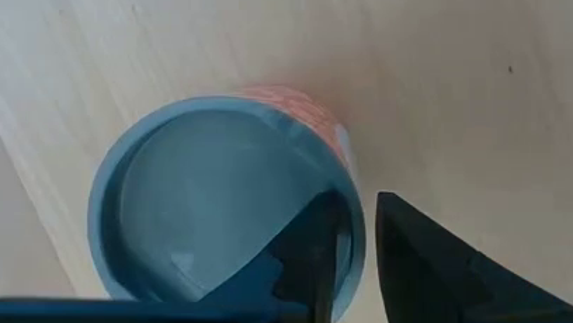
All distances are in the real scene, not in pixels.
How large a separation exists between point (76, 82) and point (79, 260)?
6.8 centimetres

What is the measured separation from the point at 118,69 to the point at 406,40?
10.0cm

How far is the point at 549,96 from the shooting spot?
14.2cm

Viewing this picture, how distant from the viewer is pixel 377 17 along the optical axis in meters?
0.144

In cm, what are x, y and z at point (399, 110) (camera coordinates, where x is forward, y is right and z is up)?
(15.0, 3.8, 1.7)

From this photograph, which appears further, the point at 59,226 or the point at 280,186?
the point at 59,226

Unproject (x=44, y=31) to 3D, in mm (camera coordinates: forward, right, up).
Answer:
(162, -86, 46)

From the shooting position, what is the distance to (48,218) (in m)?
0.178

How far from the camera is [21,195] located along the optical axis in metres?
0.178

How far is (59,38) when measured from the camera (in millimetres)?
162

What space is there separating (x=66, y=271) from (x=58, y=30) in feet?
0.300

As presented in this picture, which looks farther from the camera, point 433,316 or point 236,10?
point 236,10

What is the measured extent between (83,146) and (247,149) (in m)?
0.082

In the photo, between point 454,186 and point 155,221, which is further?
point 454,186

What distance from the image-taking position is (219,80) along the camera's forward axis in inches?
6.17

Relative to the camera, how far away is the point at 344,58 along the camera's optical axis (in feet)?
0.488

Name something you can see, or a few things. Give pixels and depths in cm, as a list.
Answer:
- can [194, 198]: 12.4 cm

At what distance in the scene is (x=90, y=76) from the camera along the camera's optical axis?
0.163 m
